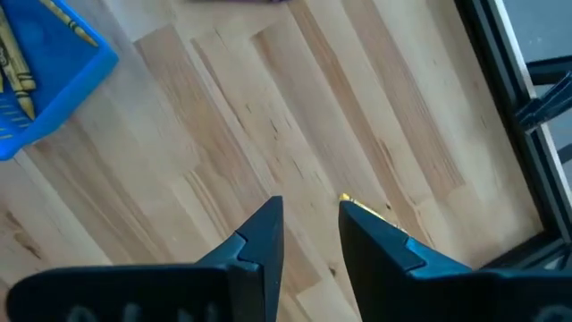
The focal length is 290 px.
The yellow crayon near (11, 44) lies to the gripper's left.
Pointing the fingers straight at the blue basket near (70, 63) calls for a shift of 7.8 inches left and 1.9 inches up.
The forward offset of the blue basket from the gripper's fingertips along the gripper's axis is 6.3 inches.
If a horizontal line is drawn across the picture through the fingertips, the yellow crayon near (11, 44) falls above it.
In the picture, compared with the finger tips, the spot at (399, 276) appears lower.
